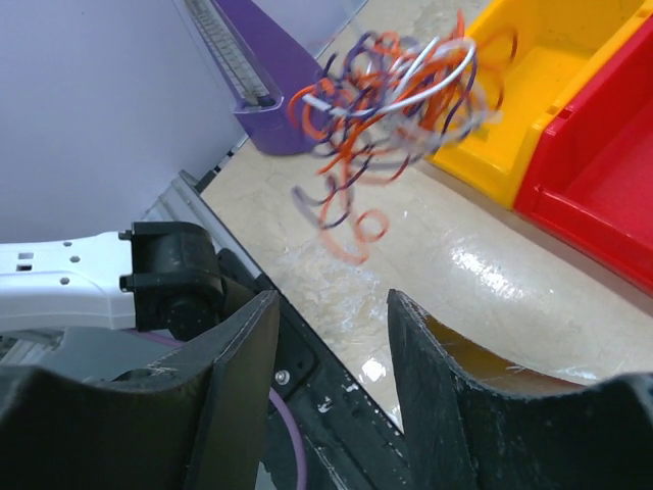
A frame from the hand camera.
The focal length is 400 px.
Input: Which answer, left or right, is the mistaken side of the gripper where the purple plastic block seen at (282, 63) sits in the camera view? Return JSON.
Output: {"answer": "right"}
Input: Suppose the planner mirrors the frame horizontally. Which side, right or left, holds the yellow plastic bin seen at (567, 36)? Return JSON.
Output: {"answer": "left"}
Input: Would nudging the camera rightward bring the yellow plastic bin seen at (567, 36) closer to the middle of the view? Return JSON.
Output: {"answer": "yes"}
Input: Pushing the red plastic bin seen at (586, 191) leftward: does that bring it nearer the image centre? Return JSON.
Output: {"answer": "yes"}
